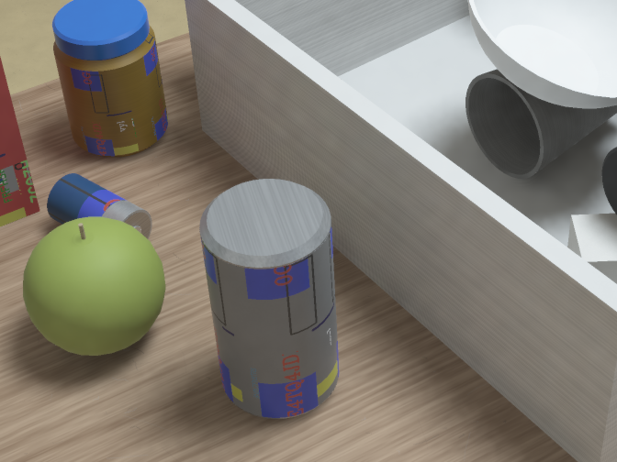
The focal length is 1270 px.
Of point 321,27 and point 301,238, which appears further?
point 321,27

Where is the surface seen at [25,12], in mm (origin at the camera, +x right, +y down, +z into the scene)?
(-521, -403, 2344)

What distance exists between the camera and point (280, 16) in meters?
0.86

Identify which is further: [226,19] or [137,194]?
[137,194]

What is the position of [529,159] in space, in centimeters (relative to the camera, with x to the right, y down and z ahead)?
(14.5, -4.7, 83.3)

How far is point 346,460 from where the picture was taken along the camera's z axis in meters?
0.67

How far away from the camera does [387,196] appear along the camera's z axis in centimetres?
70.8

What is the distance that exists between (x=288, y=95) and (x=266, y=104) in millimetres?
33

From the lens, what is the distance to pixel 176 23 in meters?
2.29

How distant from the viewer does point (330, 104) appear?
717 mm

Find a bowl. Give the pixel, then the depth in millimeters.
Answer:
(573,49), 810 millimeters

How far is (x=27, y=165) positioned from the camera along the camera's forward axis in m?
0.81

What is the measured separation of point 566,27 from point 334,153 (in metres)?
0.19

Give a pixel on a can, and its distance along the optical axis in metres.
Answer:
(272, 296), 0.625 metres

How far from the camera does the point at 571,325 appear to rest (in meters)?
0.61

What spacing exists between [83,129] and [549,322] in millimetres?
372

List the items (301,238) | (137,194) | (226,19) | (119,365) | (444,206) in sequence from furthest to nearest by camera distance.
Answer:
(137,194) > (226,19) > (119,365) > (444,206) > (301,238)

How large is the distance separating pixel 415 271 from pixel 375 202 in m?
0.04

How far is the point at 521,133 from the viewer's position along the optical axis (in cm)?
84.9
